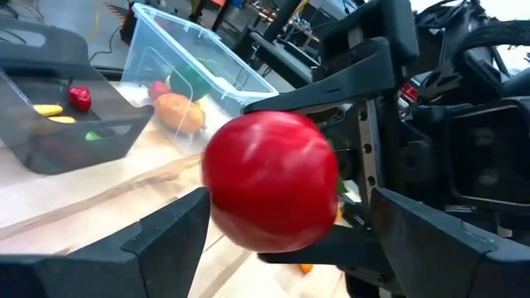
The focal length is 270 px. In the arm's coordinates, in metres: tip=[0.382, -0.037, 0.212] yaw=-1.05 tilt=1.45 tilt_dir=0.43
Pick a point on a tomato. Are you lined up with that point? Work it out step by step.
Tomato: pixel (269, 186)
Going straight down, the gripper lands at: (292, 198)
Gap right in the image ≈ -0.013 m
Gap up in the image ≈ -0.006 m (measured parallel to the ground, though from here the point appears above the landing spot)
Image right, in the arm's axes = (cos(yaw), sin(yaw)) = (cos(-1.05), sin(-1.05)) = (0.498, -0.867)
Image up, in the arm's axes = (-sin(yaw), cos(yaw)) = (0.867, 0.498)
Move = gap right × image right + gap up × image up = -0.013 × (0.498, -0.867) + (-0.006) × (0.867, 0.498) = (-0.012, 0.008) m
New position = tip + move = (0.382, -0.037) + (-0.012, 0.008) = (0.370, -0.029) m
Length of the move = √((-0.012)² + 0.008²) = 0.014 m
Lined up (within 0.02 m)? 0.014 < 0.02, so yes
